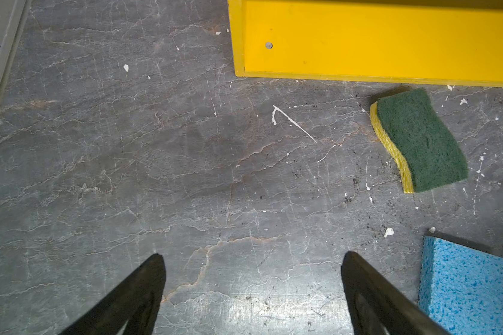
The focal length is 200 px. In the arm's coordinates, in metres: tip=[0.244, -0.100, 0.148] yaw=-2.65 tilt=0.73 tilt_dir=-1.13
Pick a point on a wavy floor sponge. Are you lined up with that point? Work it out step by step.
Wavy floor sponge: pixel (417, 139)
Where the gripper would land if it went straight down: (248, 234)
Gap right in the picture ≈ 0.196 m
Gap up in the picture ≈ 0.098 m
Picture right, in the arm's axes = (cos(yaw), sin(yaw)) = (cos(-2.65), sin(-2.65)) = (-0.882, -0.472)
Picture up, in the arm's axes = (-sin(yaw), cos(yaw)) = (0.472, -0.882)
Move = gap right × picture right + gap up × picture up = 0.196 × (-0.882, -0.472) + 0.098 × (0.472, -0.882) = (-0.127, -0.179) m
New position = tip + move = (0.244, -0.100) + (-0.127, -0.179) = (0.117, -0.279) m
Distance to move = √((-0.127)² + (-0.179)²) = 0.219 m
Lined up (within 0.02 m)? 0.219 ≥ 0.02, so no
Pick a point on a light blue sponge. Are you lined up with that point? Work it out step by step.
Light blue sponge: pixel (461, 294)
Where the gripper would land if it went straight down: (248, 234)
Gap right in the picture ≈ 0.220 m
Gap up in the picture ≈ -0.054 m
Picture right, in the arm's axes = (cos(yaw), sin(yaw)) = (cos(-2.65), sin(-2.65)) = (-0.882, -0.472)
Picture up, in the arm's axes = (-sin(yaw), cos(yaw)) = (0.472, -0.882)
Move = gap right × picture right + gap up × picture up = 0.220 × (-0.882, -0.472) + (-0.054) × (0.472, -0.882) = (-0.220, -0.056) m
New position = tip + move = (0.244, -0.100) + (-0.220, -0.056) = (0.024, -0.156) m
Distance to move = √((-0.220)² + (-0.056)²) = 0.227 m
Lined up (within 0.02 m)? 0.227 ≥ 0.02, so no
